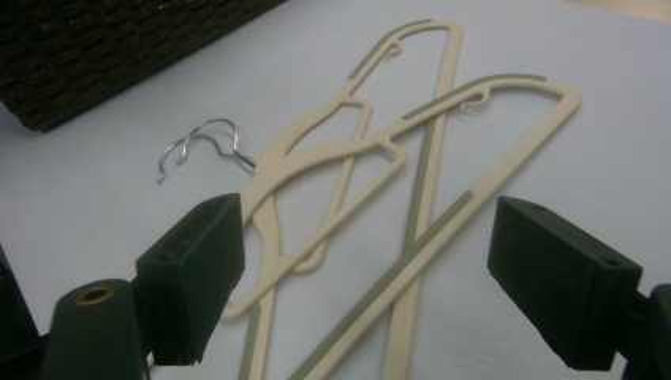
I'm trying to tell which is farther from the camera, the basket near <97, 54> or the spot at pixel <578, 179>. the basket near <97, 54>
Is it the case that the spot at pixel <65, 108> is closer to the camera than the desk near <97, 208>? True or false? false
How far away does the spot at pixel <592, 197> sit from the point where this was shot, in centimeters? 20.6 centimeters
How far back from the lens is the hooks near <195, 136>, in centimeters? 28.4 centimeters
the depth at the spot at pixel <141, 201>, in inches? 9.8 inches
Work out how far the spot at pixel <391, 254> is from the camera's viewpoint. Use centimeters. 20.0 centimeters
